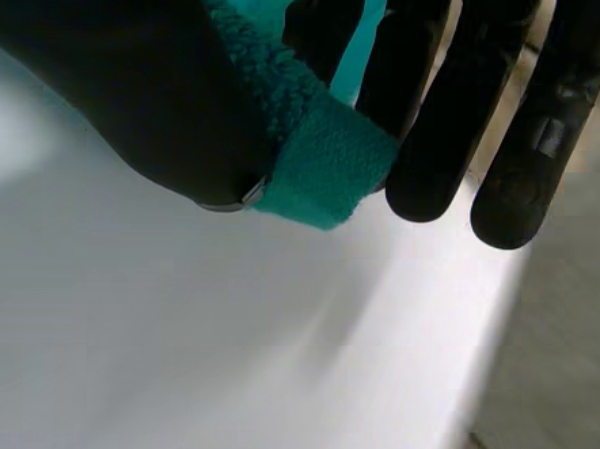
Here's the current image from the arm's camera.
Query: Is the spot at [589, 364] or the spot at [492, 429] the nearer one?
a) the spot at [492, 429]
b) the spot at [589, 364]
Result: b) the spot at [589, 364]
Query: Tell me the distance from the camera to the spot at [578, 319].
a) 406 millimeters
b) 1797 millimeters
c) 854 millimeters
d) 193 millimeters
Result: c) 854 millimeters
Query: depth of the spot at [44, 318]
a) 121 millimeters
b) 224 millimeters
Result: b) 224 millimeters
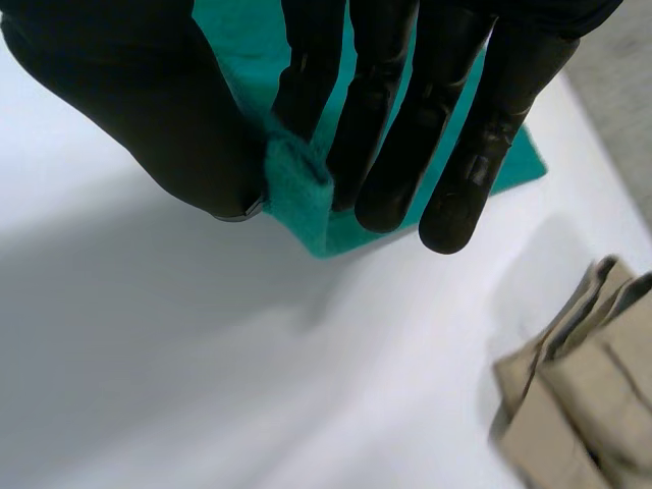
Query: Is the spot at [430, 322] or the spot at [372, 393] the nearer one?
a) the spot at [430, 322]
b) the spot at [372, 393]
Result: b) the spot at [372, 393]
Query: Tell me the distance from the camera to the spot at [43, 158].
a) 96 millimeters
b) 156 millimeters
Result: b) 156 millimeters
Query: depth of the spot at [152, 305]
a) 17 millimeters
b) 76 millimeters
c) 36 millimeters
d) 160 millimeters
Result: d) 160 millimeters
